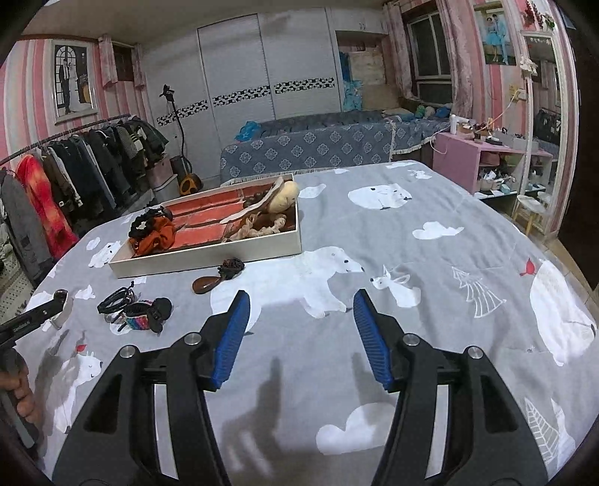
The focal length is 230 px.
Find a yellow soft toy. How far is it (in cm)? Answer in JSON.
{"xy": [283, 199], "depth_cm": 32.5}
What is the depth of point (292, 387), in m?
0.148
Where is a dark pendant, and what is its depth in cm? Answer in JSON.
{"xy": [204, 284], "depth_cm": 26.3}
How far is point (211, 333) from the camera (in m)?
0.079
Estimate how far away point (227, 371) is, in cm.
7.1
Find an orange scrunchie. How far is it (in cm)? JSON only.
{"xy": [161, 238], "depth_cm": 35.3}
